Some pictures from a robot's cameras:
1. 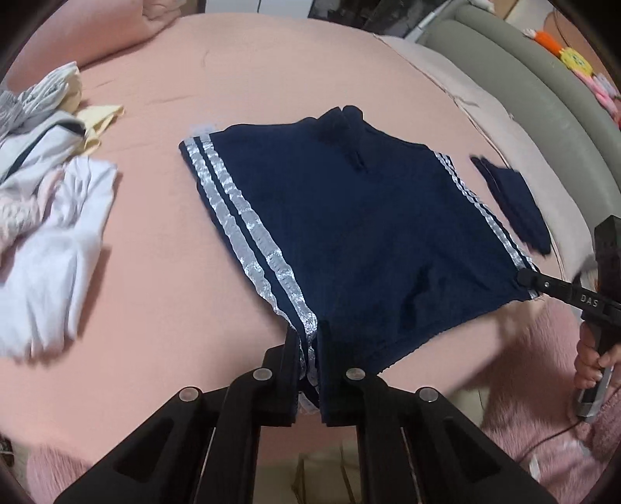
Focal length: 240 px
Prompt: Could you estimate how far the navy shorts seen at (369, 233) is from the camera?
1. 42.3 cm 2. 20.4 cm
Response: 2.

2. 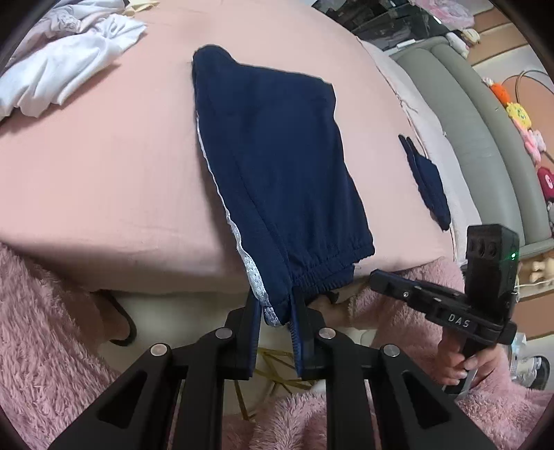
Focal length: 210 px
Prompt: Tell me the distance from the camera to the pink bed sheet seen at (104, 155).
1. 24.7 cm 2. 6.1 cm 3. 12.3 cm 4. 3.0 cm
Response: 3.

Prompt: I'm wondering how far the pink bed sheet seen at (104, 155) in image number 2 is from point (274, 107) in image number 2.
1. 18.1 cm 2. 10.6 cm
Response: 1.

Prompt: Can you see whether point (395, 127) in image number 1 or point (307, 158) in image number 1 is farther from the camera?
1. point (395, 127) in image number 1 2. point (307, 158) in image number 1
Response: 1.

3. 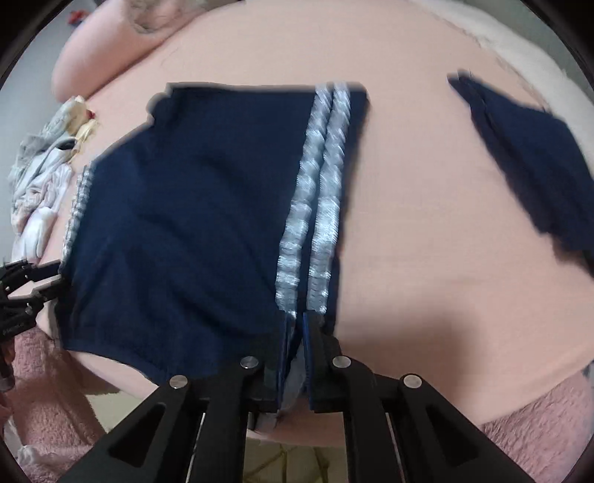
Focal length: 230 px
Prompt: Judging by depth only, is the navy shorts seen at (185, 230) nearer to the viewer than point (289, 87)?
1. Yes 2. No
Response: 1.

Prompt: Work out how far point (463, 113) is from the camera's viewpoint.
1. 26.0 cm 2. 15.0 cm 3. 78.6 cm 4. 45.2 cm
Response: 2.

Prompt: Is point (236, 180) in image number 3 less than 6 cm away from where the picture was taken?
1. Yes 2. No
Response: 2.

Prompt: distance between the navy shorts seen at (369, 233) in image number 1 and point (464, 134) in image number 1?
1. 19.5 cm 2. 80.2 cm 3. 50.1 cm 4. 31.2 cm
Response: 3.

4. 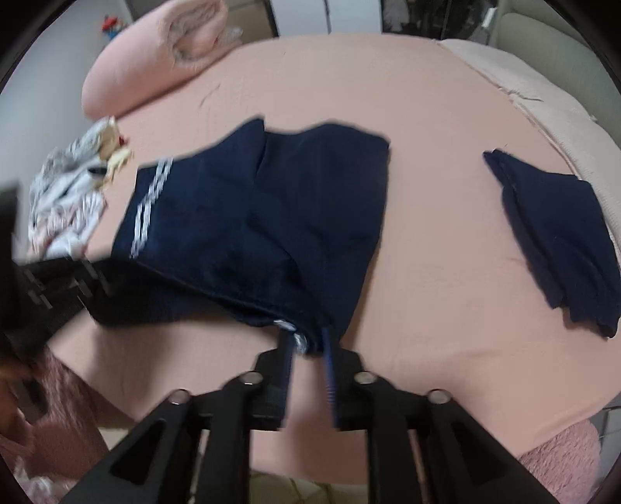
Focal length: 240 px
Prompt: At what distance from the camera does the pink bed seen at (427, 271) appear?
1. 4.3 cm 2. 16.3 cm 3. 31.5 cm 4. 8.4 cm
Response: 2.

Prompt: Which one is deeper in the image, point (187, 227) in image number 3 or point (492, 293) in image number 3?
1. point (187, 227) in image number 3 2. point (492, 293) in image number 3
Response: 1.

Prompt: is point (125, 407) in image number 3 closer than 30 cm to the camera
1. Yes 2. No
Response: 1.

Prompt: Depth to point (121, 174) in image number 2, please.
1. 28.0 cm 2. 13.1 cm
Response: 2.

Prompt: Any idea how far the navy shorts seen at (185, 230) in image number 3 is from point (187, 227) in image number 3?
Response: 0.3 cm

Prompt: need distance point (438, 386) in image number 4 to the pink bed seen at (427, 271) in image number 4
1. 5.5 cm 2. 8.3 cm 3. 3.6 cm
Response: 2.

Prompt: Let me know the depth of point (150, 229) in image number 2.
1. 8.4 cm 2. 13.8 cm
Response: 2.

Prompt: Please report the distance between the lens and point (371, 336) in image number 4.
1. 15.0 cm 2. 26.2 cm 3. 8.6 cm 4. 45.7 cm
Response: 1.

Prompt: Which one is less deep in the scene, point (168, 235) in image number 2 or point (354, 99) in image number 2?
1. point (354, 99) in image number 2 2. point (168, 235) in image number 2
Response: 2.

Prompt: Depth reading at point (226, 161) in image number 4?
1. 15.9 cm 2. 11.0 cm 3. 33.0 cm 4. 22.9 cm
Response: 4.

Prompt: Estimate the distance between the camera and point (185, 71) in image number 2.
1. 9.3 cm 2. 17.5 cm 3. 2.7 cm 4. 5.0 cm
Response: 2.

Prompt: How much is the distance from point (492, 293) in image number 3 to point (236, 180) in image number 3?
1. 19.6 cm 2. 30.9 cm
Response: 1.

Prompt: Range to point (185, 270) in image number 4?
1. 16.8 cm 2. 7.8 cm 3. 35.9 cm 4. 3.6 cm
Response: 1.

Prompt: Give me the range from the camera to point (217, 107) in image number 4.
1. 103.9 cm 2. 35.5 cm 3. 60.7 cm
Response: 2.

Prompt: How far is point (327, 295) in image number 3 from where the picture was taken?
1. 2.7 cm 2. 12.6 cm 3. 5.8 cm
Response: 2.

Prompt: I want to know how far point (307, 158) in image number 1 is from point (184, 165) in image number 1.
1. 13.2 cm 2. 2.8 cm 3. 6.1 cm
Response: 1.

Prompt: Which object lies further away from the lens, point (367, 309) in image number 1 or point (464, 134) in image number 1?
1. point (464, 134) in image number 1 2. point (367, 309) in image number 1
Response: 1.

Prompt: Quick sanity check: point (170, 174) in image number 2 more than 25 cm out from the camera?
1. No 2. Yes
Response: 1.

